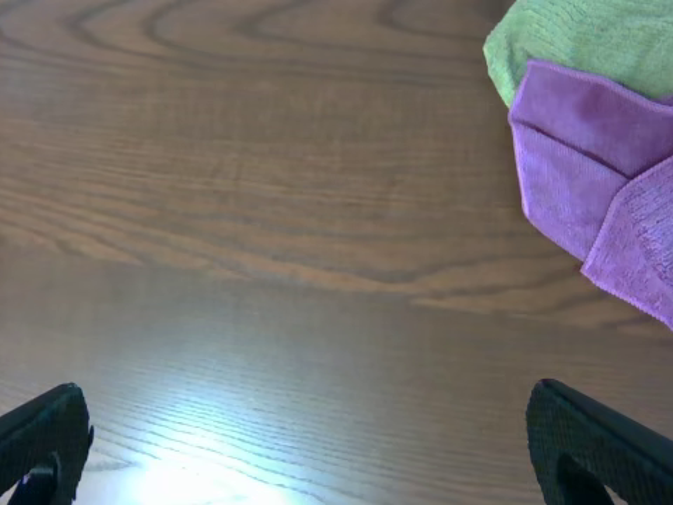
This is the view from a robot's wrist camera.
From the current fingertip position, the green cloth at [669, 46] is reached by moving 10.1in to the right, 2.7in up and 10.8in forward.
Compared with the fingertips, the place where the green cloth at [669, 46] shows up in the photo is higher.
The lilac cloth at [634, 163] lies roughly 14.2in from the fingertips.
